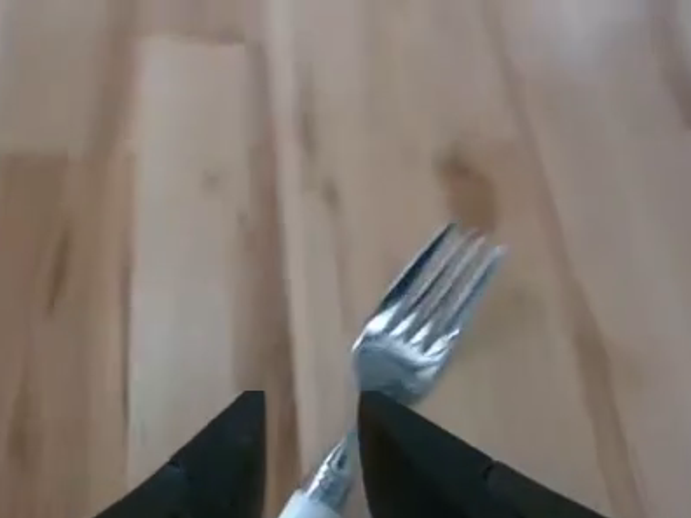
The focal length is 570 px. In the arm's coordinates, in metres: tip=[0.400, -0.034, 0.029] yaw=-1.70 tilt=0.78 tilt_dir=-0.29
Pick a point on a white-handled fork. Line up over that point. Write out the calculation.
White-handled fork: pixel (403, 356)
Where the gripper would land: (281, 455)
Error right in the image ≈ 0.035 m
Error up in the image ≈ 0.028 m
Image right, in the arm's axes = (cos(yaw), sin(yaw)) = (cos(-1.70), sin(-1.70)) = (-0.129, -0.992)
Image up, in the arm's axes = (-sin(yaw), cos(yaw)) = (0.992, -0.129)
Move = error right × image right + error up × image up = 0.035 × (-0.129, -0.992) + 0.028 × (0.992, -0.129) = (0.023, -0.038) m
Target = tip + move = (0.400, -0.034) + (0.023, -0.038) = (0.423, -0.072) m
Length of the move = √(0.023² + (-0.038)²) = 0.044 m
Lined up already (within 0.02 m)? 0.044 ≥ 0.02, so no
